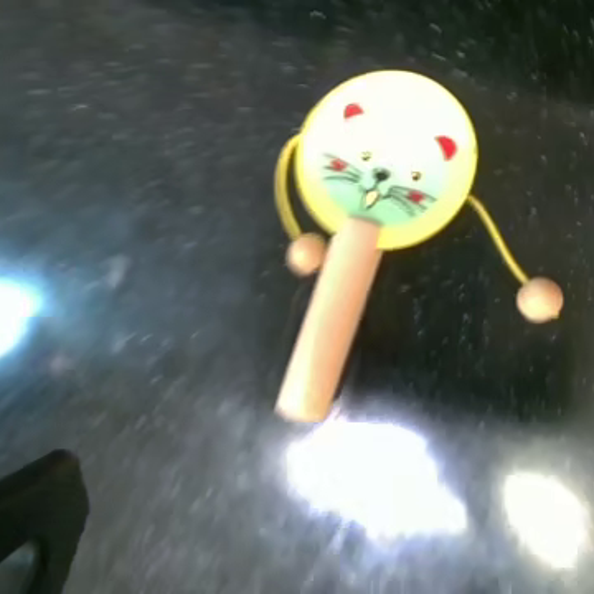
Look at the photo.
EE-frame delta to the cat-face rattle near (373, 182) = right 1 cm; up 4 cm; forward 7 cm
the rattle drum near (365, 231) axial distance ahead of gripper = 6 cm
